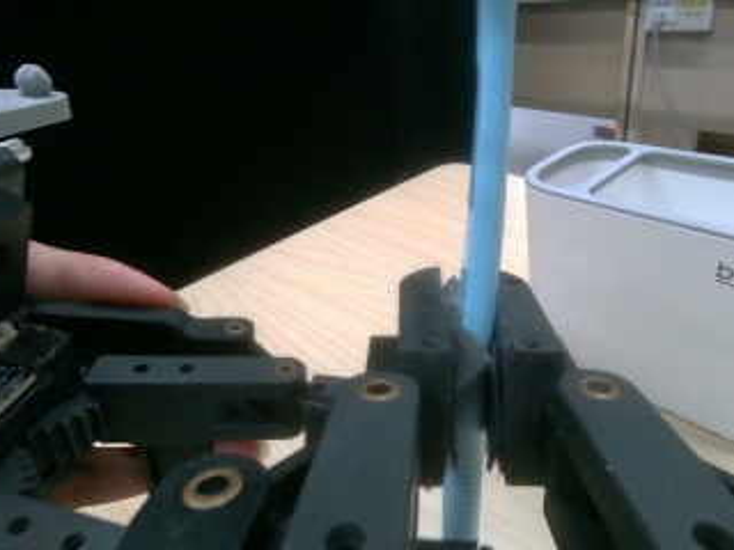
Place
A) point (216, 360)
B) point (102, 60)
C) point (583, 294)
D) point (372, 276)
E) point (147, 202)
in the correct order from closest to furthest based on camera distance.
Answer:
point (216, 360) → point (583, 294) → point (372, 276) → point (102, 60) → point (147, 202)

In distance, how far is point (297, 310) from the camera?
1.273ft

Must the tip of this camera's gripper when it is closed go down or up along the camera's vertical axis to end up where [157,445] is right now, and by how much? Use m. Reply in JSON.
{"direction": "down", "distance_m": 0.038}

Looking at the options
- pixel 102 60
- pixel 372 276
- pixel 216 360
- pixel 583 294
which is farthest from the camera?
pixel 102 60

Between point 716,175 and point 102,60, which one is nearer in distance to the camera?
point 716,175

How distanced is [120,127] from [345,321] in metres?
0.457

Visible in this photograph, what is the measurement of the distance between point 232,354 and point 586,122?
6.505 feet

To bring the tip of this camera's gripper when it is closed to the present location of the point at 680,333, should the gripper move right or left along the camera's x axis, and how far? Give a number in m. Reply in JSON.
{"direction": "right", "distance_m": 0.125}

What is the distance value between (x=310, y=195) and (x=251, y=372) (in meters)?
0.758

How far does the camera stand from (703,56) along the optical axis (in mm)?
1305

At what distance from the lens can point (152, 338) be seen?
5.36 inches

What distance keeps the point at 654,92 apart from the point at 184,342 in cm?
171.1

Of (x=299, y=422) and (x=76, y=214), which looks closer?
(x=299, y=422)

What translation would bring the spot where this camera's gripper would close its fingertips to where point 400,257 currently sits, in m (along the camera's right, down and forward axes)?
(0.010, -0.021, 0.317)

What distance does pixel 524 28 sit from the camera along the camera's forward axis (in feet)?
5.440

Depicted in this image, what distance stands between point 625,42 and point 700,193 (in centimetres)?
148.4

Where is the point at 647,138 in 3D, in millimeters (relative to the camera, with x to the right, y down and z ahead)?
(915, -445, 1540)

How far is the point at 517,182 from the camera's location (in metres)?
0.521

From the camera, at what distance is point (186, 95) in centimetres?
69.4

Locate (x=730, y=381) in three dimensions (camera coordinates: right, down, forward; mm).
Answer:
(163, 48, 208)

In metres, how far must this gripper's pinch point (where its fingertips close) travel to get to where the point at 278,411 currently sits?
0.053

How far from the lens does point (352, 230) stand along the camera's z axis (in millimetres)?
487

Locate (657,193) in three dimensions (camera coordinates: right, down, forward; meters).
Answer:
(0.160, -0.045, 0.261)

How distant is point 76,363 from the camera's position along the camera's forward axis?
0.408 feet

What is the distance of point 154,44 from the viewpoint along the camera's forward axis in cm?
65.6

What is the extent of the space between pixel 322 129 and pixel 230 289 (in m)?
0.500

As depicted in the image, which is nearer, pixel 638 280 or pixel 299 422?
pixel 299 422
